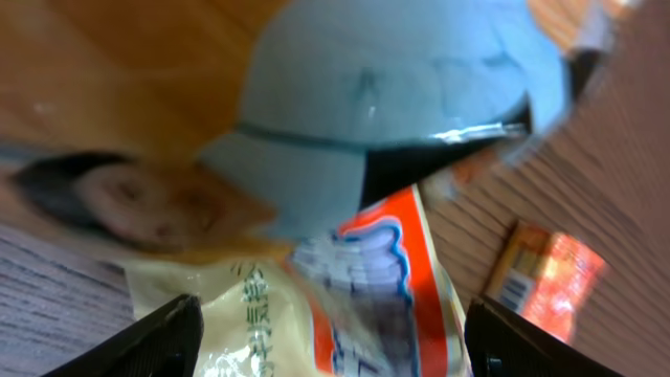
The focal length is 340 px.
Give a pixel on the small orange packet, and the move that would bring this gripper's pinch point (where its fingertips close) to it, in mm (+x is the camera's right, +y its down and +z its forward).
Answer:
(549, 278), offset (104, 9, 66)

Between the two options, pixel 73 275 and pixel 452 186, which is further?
pixel 452 186

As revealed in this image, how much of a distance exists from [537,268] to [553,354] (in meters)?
0.119

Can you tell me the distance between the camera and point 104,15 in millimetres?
86

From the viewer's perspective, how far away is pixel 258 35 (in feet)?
0.337

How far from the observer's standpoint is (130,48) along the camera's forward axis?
90 millimetres

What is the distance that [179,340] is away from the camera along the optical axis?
0.082 m

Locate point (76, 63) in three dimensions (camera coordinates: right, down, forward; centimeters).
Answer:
(-6.5, -3.1, 8.6)

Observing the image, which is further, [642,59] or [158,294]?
[642,59]

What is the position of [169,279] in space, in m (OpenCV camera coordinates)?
(-0.052, 0.029, 0.108)

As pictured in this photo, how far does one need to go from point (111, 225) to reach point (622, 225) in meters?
0.300

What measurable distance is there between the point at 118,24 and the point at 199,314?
0.081 m

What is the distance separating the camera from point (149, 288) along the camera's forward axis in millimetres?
106

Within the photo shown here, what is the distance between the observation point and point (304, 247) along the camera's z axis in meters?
0.121

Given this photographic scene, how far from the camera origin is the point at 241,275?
0.380 ft

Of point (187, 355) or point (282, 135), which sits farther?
point (282, 135)

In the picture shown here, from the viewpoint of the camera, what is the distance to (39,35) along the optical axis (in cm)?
8.1
